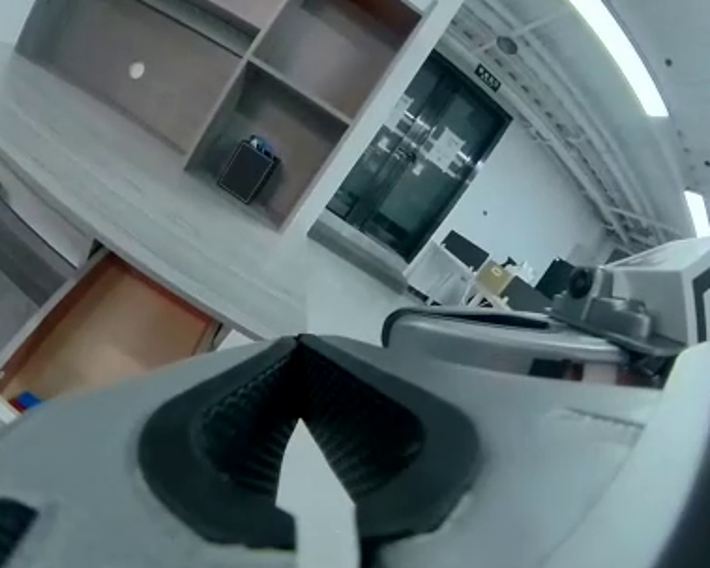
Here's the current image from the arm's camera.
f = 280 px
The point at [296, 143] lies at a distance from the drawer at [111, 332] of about 53.9 centimeters.
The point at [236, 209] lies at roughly 50.7 centimeters from the camera.
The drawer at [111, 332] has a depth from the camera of 29.2 centimeters.
